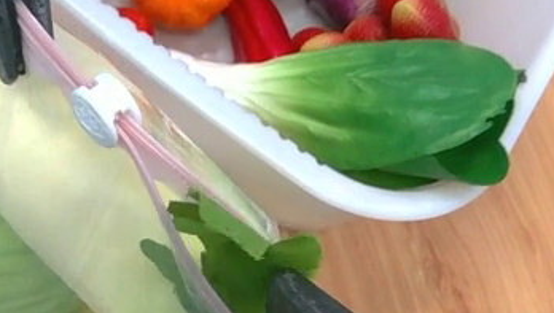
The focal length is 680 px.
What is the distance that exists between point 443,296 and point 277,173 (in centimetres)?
22.2

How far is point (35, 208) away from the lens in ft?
0.594

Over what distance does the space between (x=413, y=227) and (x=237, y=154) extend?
21.8 cm

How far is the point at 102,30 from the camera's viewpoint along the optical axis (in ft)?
1.135

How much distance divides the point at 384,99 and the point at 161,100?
121 mm

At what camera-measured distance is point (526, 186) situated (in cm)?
59.5

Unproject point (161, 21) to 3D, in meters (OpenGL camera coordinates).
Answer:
(-0.085, 0.098, -0.496)

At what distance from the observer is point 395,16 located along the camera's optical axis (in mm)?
471

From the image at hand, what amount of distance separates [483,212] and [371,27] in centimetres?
17.6

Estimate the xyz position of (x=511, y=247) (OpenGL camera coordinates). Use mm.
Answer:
(179, -72, -570)

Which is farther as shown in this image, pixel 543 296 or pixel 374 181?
pixel 543 296

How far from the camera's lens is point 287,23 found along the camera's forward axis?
561 millimetres

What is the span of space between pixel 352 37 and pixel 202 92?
19.2 centimetres

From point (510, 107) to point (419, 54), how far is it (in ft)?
0.183

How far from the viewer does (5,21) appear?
156 mm

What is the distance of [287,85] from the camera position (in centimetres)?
41.9

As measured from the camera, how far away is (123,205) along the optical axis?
177 mm

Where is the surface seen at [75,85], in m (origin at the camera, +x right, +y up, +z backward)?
(-0.048, 0.017, -0.159)

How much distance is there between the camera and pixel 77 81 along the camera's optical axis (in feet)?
0.521
